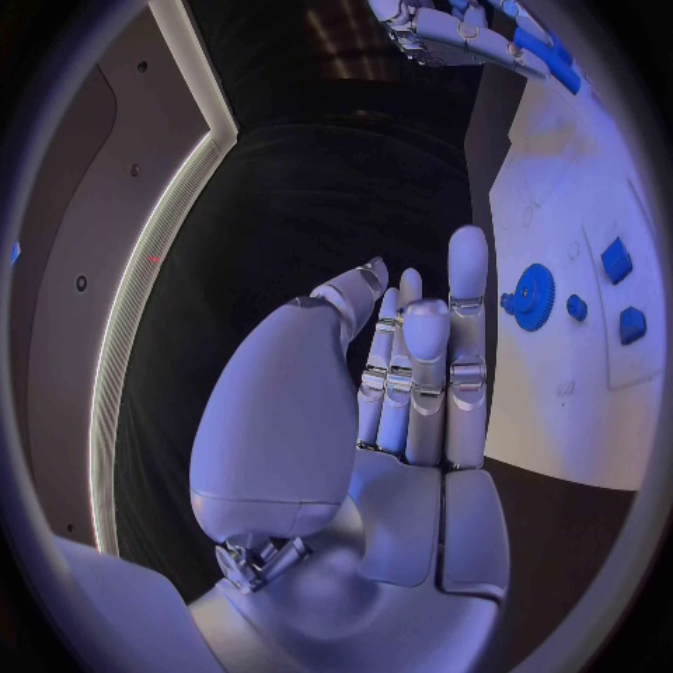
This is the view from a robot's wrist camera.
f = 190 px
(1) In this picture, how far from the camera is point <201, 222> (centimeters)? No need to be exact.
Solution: 91 cm
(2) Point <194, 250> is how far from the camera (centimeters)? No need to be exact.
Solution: 85 cm
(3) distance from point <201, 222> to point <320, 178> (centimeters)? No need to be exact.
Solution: 77 cm
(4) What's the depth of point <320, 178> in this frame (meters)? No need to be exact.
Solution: 0.80 m
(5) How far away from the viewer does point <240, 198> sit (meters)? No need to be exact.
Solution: 0.88 m
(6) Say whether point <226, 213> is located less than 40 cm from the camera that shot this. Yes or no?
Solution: no
